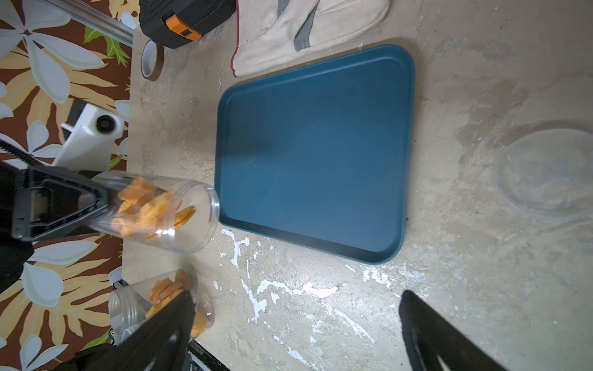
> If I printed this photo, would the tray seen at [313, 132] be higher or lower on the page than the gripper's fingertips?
The tray seen at [313, 132] is higher in the photo.
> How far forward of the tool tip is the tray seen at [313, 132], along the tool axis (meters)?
Moving straight along its axis, the tool tip reaches the level of the tray seen at [313, 132] after 0.213 meters.
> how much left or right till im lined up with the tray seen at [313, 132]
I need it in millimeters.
Compared with the fingertips, the tray seen at [313, 132] sits off to the side by 22 millimeters right.
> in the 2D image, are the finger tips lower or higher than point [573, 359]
In the 2D image, the finger tips appear higher than point [573, 359].
